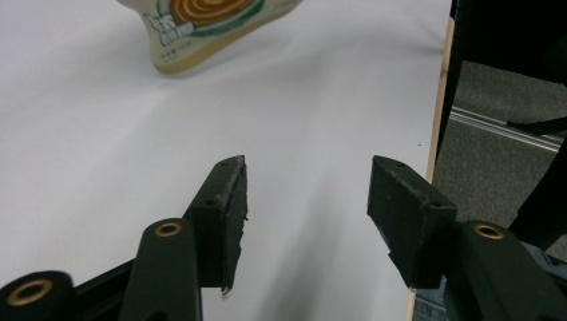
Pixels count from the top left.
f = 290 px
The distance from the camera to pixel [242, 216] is 3.7 in.
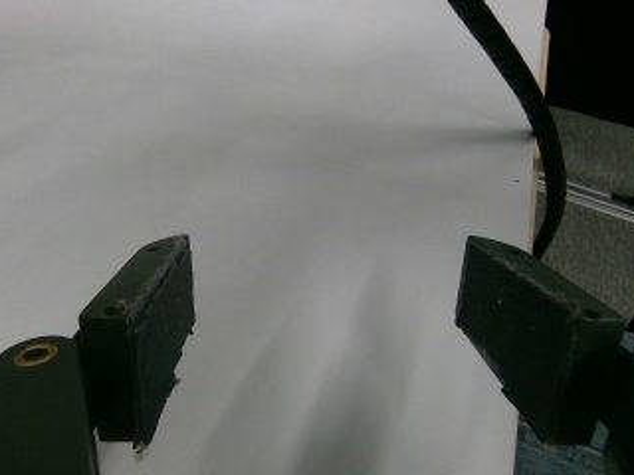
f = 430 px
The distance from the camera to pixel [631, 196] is 47.4 in.
